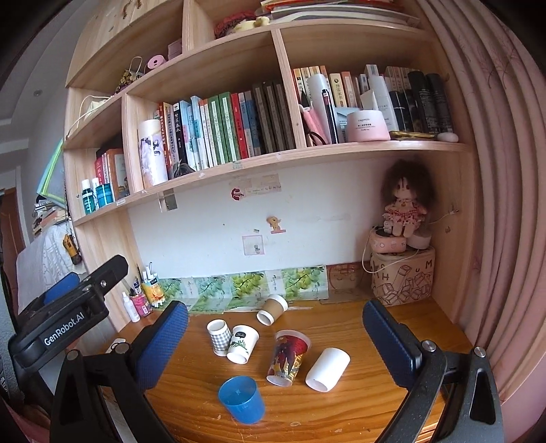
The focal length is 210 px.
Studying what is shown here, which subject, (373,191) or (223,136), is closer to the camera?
(223,136)

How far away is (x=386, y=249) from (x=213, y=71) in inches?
26.02

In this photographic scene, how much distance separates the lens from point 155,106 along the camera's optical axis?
17.52 inches

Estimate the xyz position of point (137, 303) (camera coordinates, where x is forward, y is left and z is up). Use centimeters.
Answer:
(68.2, 55.7, -24.9)

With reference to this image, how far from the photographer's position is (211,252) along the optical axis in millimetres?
742

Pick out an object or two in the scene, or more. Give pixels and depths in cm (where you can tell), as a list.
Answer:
- wooden desk (204, 401): 34.0 cm
- colourful printed cup (288, 356): 38.7 cm
- grey checked cup (219, 336): 47.6 cm
- patterned box (403, 272): 51.5 cm
- blue plastic cup (241, 399)
- brown paper cup (272, 308): 59.5 cm

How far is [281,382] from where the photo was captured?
361mm

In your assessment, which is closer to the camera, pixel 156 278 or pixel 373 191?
pixel 373 191

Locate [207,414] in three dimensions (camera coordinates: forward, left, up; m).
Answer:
(0.306, 0.141, -0.359)

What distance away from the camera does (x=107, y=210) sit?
42.5 cm

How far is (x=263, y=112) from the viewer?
43.4 cm

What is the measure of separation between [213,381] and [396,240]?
1.977 feet

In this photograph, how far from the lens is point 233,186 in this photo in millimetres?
659

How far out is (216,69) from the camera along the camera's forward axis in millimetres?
370

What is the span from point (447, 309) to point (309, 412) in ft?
1.51

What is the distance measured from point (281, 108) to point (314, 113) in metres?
0.13

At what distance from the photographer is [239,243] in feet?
2.35
